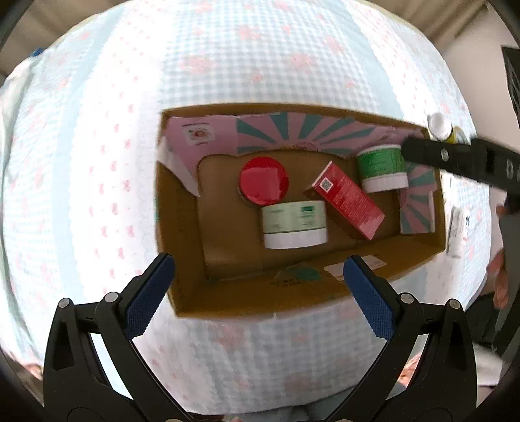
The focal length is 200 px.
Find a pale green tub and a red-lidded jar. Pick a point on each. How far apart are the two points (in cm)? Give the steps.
Pale green tub: pixel (294, 224), depth ≈ 18.1 cm
Red-lidded jar: pixel (264, 180), depth ≈ 20.4 cm
Gap in the image plane ≈ 5.0 cm
Depth gap = 20.4 − 18.1 = 2.3 cm
Total distance = √(gap in the image plane² + depth gap²) = √(5.0² + 2.3²) = 5.5 cm
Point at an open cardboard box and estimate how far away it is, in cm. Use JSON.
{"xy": [182, 227], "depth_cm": 17.4}
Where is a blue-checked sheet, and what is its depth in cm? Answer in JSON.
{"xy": [247, 65], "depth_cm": 26.0}
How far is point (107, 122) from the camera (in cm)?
22.4
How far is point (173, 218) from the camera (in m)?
0.158
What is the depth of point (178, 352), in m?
0.206
